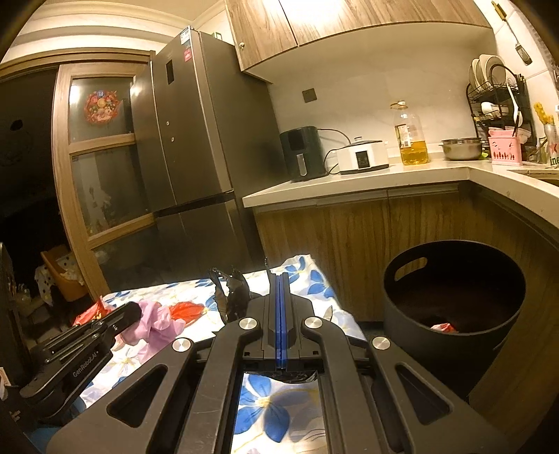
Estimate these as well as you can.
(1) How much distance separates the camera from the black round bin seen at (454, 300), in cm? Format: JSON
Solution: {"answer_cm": 28.1}
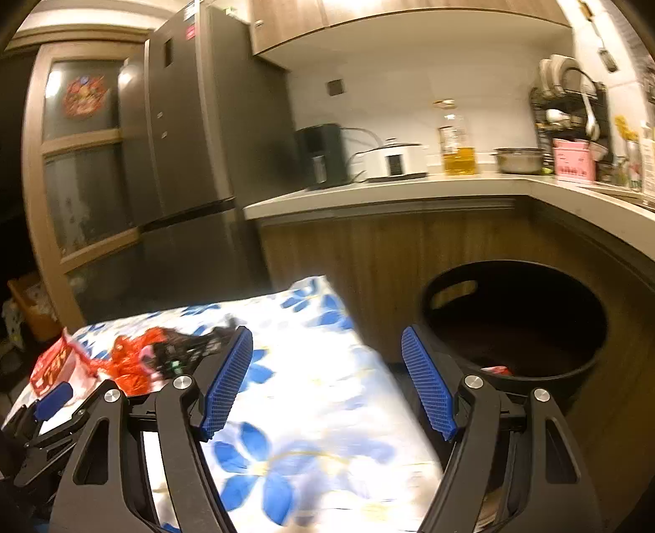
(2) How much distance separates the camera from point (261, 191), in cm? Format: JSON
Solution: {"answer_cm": 103.3}
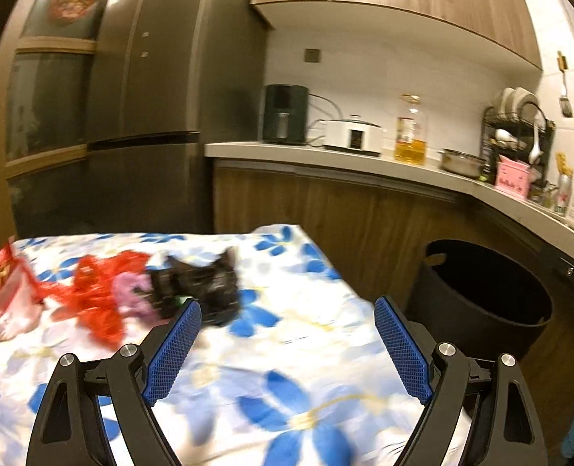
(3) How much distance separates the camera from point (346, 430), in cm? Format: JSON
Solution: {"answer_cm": 13.9}
